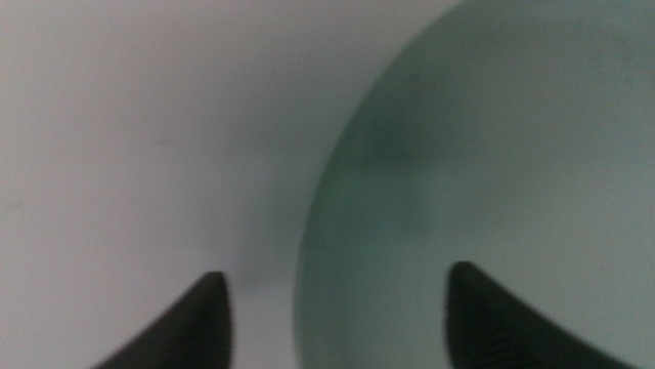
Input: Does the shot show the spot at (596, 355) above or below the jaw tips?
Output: Below
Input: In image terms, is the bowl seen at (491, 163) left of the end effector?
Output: No
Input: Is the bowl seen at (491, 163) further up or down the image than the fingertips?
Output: Up
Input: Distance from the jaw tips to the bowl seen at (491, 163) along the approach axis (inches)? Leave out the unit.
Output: 1.7
